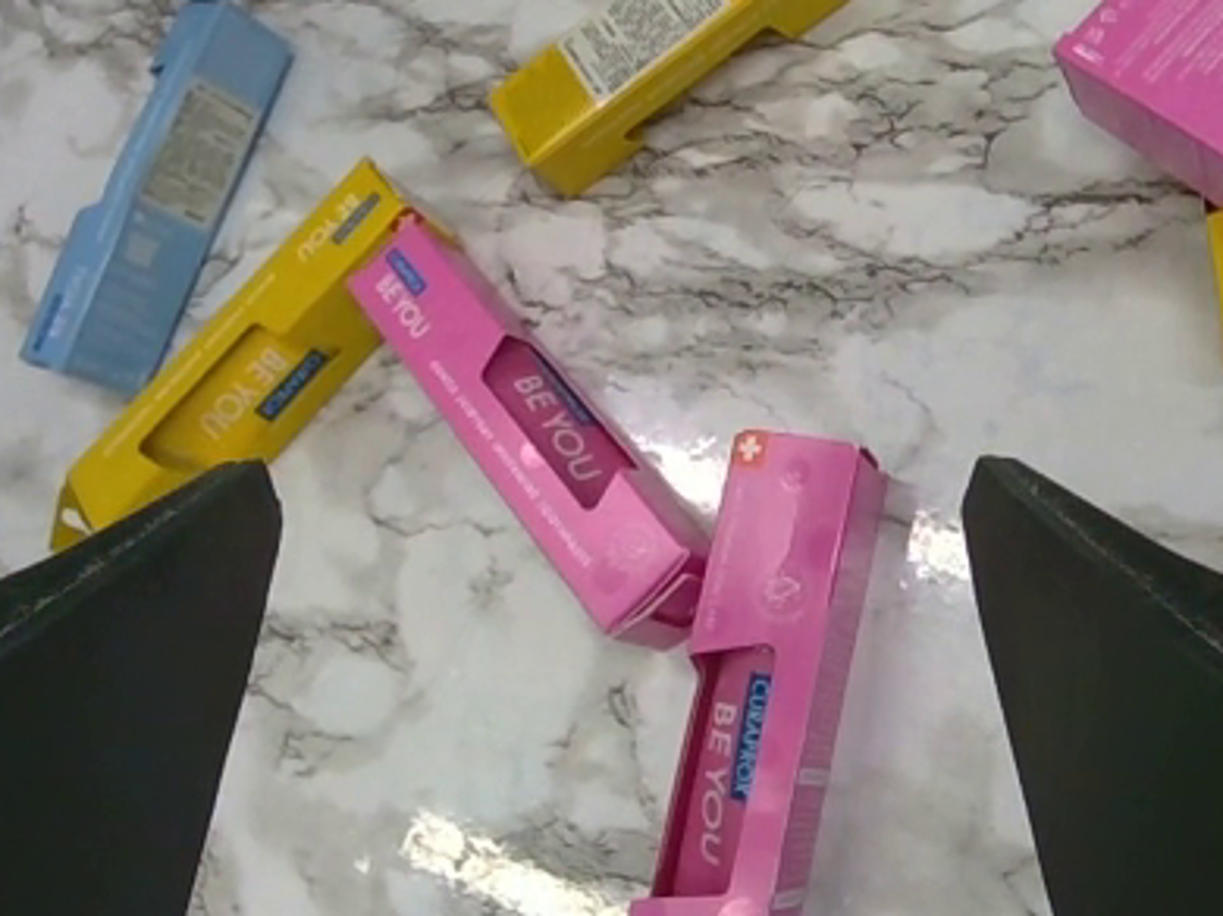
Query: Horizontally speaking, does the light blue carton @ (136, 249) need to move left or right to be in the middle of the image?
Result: right
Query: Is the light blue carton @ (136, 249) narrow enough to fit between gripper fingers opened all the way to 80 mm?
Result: yes
